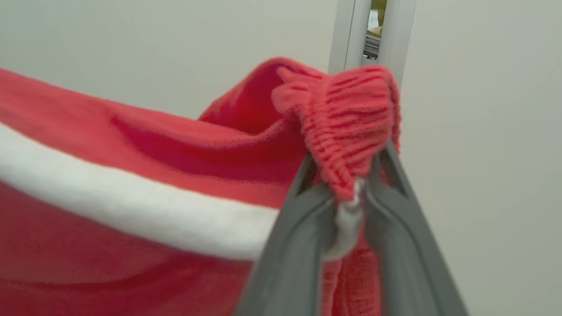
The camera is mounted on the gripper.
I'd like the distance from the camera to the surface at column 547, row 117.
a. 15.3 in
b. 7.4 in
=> a. 15.3 in
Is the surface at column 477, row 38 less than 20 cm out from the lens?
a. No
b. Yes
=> a. No
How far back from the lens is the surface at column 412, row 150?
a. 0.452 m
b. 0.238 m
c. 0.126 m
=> a. 0.452 m
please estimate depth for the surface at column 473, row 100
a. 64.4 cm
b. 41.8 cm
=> b. 41.8 cm
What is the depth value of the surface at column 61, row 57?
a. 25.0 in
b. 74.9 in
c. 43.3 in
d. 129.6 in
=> a. 25.0 in
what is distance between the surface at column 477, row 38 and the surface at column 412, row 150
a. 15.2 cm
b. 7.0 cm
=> a. 15.2 cm
